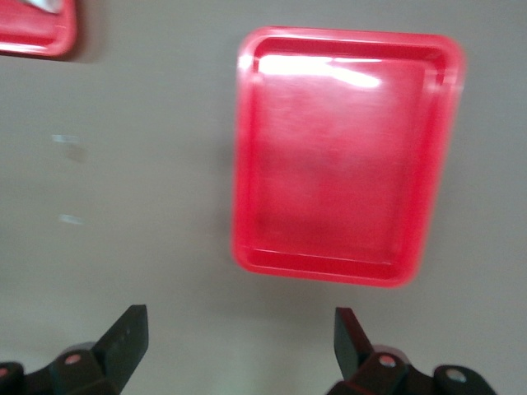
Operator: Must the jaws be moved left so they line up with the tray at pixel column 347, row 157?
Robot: no
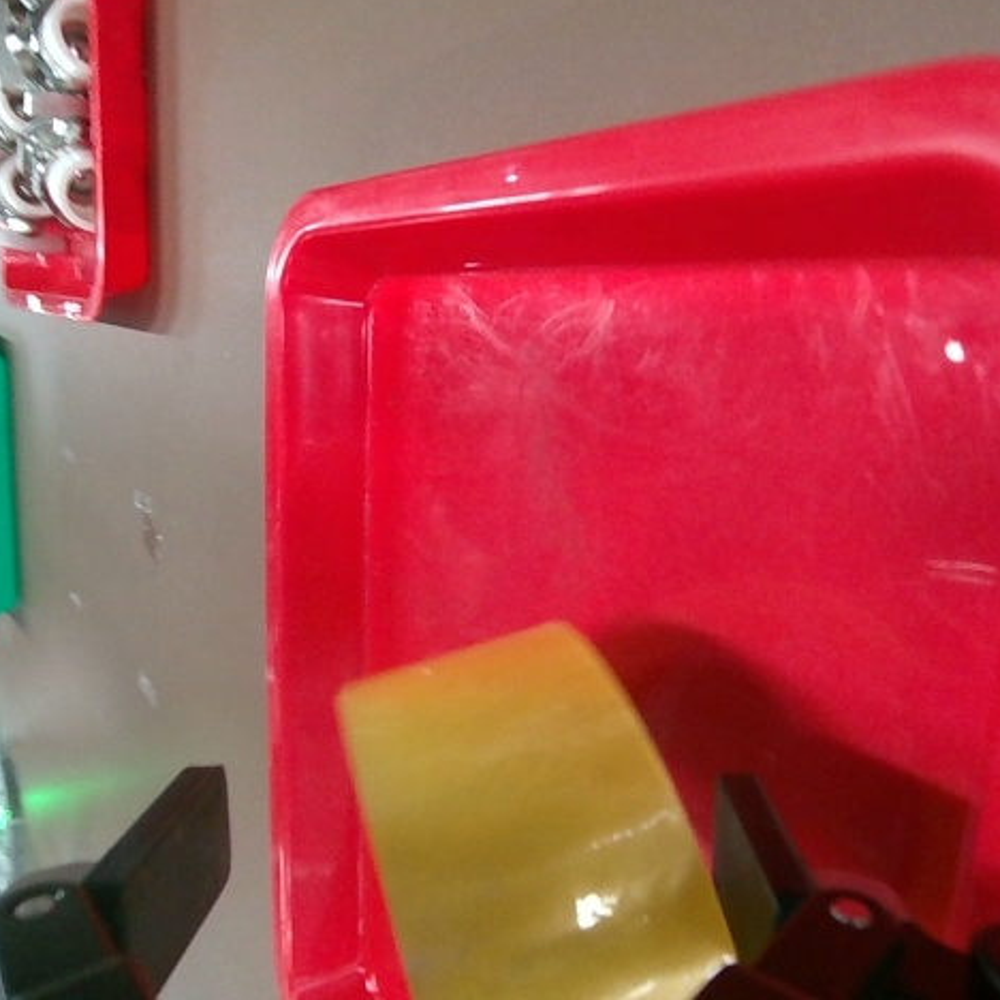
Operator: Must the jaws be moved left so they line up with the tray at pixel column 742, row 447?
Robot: no
